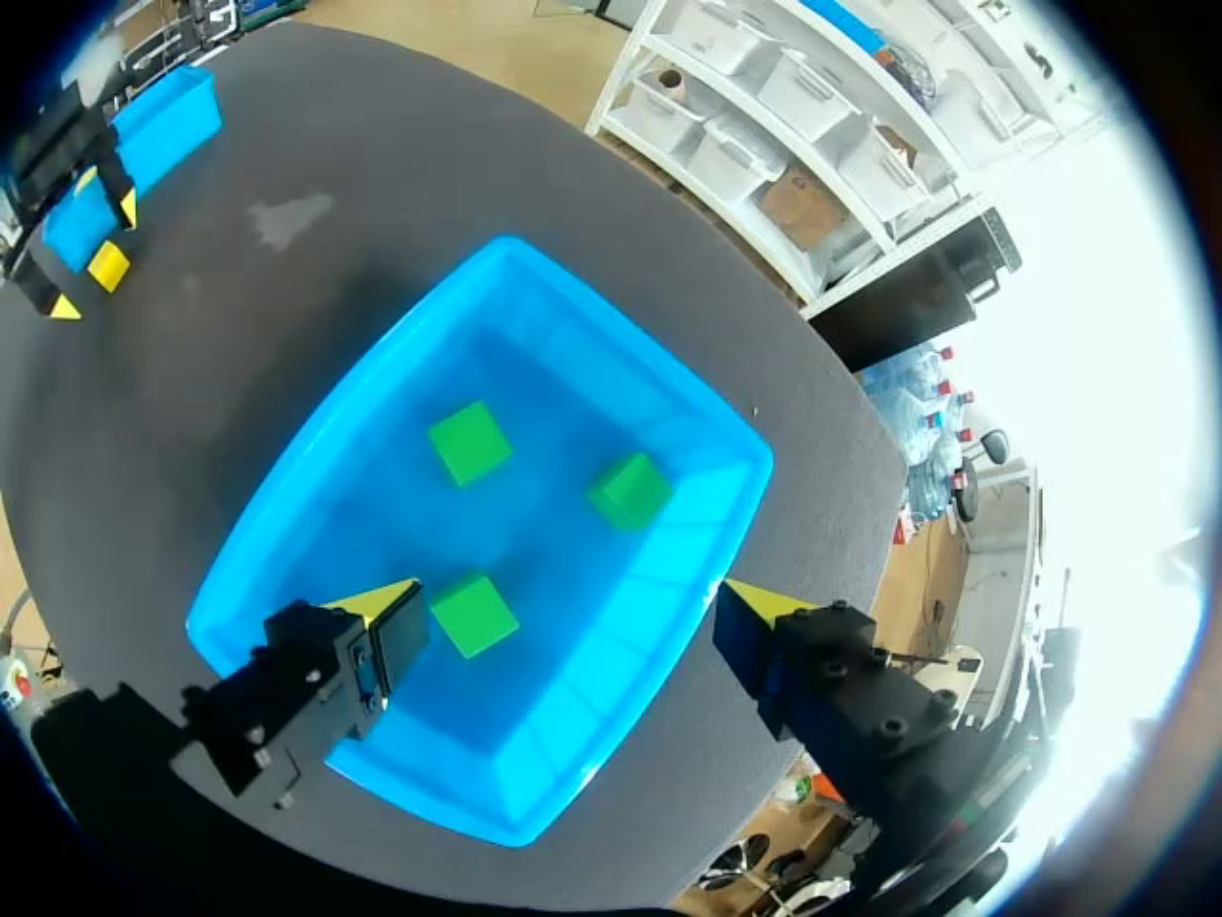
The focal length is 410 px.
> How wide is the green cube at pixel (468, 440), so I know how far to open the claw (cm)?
around 2.9 cm
